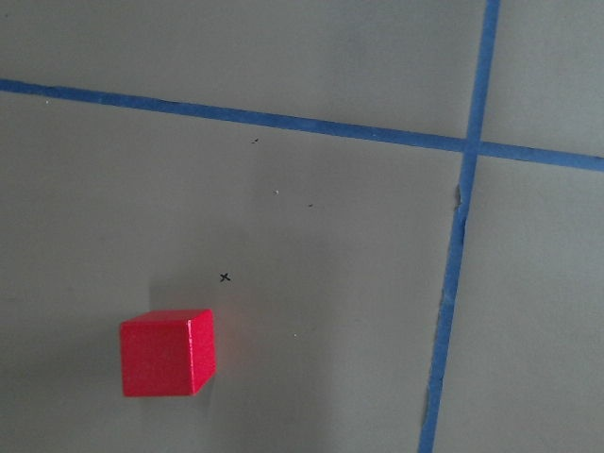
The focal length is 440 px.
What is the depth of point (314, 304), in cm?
32.8
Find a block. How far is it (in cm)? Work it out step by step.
Location: (166, 344)
Opposite edges: (120, 355), (214, 351)
Size in the image = sqrt((214 - 120)**2 + (355 - 351)**2) = 94 px
True size ~ 6.5 cm
Distance = focal length * true size / size in the image = 440 * 6.5 / 94 = 30.4 cm
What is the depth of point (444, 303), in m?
0.32
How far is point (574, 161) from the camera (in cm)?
31.2
